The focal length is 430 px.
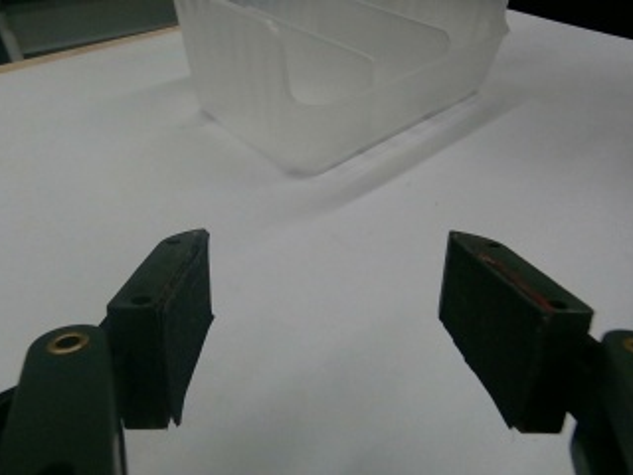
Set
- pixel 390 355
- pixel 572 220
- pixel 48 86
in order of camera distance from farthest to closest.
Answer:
pixel 48 86
pixel 572 220
pixel 390 355

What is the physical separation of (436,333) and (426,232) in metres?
0.07

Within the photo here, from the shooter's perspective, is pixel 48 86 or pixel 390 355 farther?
pixel 48 86

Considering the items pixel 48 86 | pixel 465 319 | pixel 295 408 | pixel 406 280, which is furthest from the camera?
pixel 48 86

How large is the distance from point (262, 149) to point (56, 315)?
0.16 meters

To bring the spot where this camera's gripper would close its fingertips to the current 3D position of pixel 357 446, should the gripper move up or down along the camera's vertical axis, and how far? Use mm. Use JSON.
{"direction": "down", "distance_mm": 69}

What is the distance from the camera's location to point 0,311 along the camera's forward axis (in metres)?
0.18

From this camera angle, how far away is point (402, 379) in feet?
0.59

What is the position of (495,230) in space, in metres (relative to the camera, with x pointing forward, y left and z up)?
(0.249, -0.100, 0.004)

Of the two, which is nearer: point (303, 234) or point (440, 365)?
point (440, 365)

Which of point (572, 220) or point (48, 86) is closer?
point (572, 220)

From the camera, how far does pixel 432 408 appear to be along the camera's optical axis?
0.17m

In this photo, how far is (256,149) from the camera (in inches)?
11.34

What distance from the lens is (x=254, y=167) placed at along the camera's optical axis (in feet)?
0.91

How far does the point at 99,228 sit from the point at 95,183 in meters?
0.04

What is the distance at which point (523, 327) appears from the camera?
76 mm

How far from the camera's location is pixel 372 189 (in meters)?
0.27

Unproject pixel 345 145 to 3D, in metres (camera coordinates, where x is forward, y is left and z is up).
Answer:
(0.273, -0.018, 0.058)

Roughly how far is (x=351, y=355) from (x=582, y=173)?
218 mm

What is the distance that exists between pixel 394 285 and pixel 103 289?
141mm

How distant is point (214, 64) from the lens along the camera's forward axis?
0.874 feet

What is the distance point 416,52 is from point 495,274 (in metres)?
0.27

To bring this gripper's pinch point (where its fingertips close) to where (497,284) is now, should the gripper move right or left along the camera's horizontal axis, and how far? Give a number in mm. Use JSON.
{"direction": "right", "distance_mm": 33}

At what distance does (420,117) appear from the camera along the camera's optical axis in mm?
322

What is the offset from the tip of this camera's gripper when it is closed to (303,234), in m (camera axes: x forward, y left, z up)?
(0.122, 0.009, 0.009)

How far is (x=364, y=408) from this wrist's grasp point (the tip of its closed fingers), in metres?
0.08

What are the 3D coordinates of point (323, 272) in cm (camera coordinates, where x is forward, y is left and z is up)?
(21.7, -0.3, -1.7)
